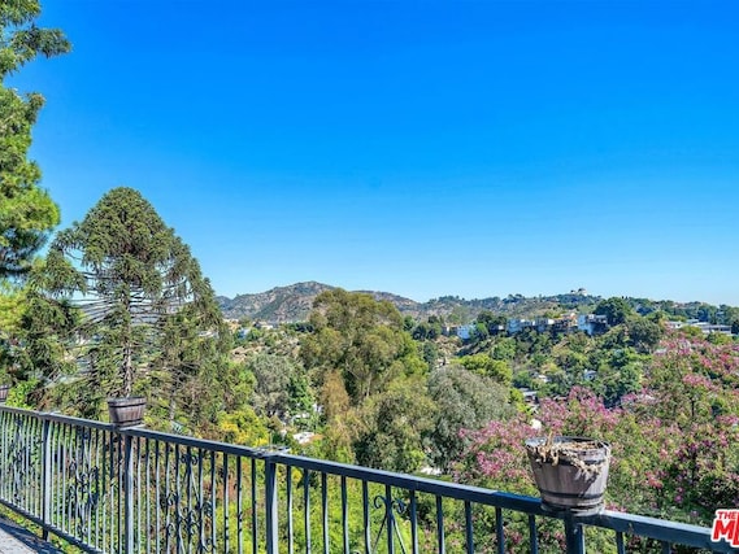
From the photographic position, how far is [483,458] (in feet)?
29.3

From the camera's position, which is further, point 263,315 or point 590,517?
point 263,315

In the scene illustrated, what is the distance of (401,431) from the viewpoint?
15.9m

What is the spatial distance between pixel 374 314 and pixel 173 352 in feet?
39.6

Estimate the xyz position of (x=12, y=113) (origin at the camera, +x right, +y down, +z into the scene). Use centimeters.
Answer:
(-751, -344, 958)

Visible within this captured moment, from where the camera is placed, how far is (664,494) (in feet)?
24.8

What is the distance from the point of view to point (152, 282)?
1222 centimetres

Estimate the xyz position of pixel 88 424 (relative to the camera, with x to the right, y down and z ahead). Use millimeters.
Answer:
(-1693, 892, 2760)

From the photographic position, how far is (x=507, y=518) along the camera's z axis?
268 inches

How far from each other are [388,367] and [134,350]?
12757 millimetres

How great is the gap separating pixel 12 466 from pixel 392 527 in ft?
10.9

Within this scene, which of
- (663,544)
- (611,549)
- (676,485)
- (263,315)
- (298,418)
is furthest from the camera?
(263,315)

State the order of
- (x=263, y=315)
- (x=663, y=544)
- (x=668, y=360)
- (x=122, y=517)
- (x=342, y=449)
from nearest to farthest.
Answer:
(x=663, y=544) → (x=122, y=517) → (x=668, y=360) → (x=342, y=449) → (x=263, y=315)

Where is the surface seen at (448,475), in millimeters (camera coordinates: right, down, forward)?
(2472, 6229, 14637)

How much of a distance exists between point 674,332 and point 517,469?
5175 millimetres

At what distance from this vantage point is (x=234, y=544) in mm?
6161

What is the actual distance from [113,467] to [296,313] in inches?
1774

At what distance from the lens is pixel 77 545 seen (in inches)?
106

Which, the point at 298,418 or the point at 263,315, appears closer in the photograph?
the point at 298,418

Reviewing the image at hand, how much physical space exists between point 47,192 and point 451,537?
1145 cm

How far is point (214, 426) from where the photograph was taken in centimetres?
1327

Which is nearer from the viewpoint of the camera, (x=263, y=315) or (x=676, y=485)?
(x=676, y=485)

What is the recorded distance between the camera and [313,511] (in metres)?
8.17
